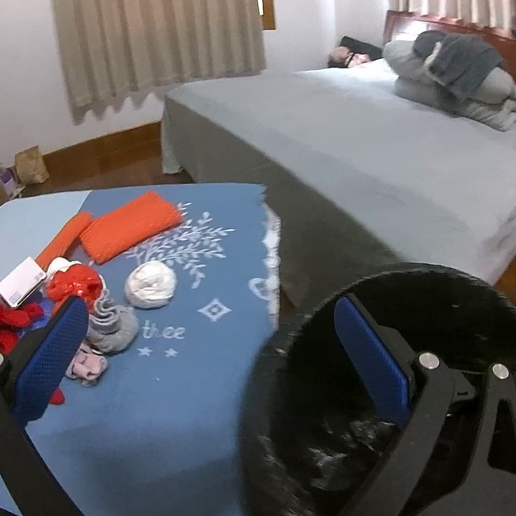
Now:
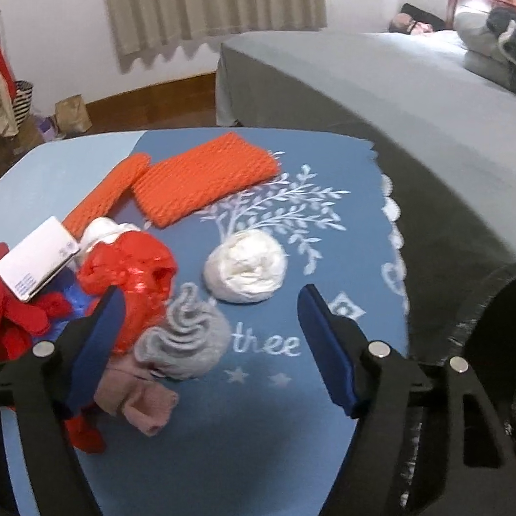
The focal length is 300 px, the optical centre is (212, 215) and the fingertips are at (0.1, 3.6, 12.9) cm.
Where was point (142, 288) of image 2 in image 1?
[80, 293]
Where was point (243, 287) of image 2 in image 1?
[145, 296]
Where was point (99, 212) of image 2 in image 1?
[58, 254]
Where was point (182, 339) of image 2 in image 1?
[102, 320]
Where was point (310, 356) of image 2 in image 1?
[190, 338]
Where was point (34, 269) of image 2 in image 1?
[20, 288]
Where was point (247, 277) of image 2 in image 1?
[148, 290]
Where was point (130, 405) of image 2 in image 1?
[77, 363]
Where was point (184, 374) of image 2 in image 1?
[108, 346]
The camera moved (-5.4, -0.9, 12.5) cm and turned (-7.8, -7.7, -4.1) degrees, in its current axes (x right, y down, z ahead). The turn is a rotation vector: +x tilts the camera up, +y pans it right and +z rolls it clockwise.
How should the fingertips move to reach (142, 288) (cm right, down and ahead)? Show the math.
In image 1: (80, 293)
Lens distortion: too large to triangulate
Estimated depth ≈ 14.5 cm
Right of the camera ≈ -3.6 cm
Down from the camera ≈ 3.7 cm
Offset = (right, down, depth) − fingertips = (-3.6, 3.7, 14.5) − (0.1, 3.6, 12.9) = (-3.7, 0.1, 1.6) cm
Between the fingers? no
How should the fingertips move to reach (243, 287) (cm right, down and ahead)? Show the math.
In image 1: (145, 296)
Lens distortion: too large to triangulate
Estimated depth ≈ 19.6 cm
Right of the camera = (x − centre x) × depth / focal length = (243 − 212) × 19.6 / 300 = 2.0 cm
Down from the camera = (y − centre y) × depth / focal length = (287 − 215) × 19.6 / 300 = 4.7 cm
Offset = (right, down, depth) − fingertips = (2.0, 4.7, 19.6) − (0.1, 3.6, 12.9) = (1.9, 1.1, 6.7) cm
Between the fingers? no
